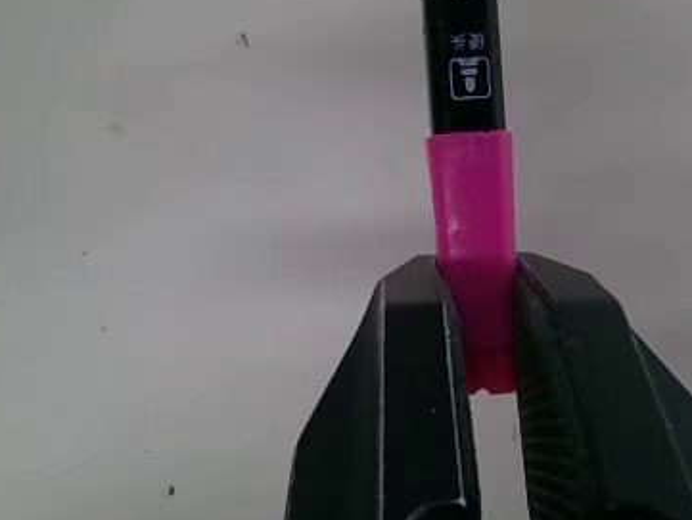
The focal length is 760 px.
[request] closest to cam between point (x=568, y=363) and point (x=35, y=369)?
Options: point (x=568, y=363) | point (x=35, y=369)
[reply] point (x=568, y=363)
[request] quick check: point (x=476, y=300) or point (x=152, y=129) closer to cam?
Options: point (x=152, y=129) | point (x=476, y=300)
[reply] point (x=476, y=300)
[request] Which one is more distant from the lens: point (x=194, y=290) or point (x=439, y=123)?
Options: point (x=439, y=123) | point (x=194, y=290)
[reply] point (x=194, y=290)
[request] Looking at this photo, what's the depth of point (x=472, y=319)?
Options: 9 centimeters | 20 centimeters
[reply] 9 centimeters
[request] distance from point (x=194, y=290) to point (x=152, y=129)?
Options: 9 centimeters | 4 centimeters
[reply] 4 centimeters
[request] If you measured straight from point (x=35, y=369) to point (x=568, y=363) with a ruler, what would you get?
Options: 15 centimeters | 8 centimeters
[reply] 15 centimeters
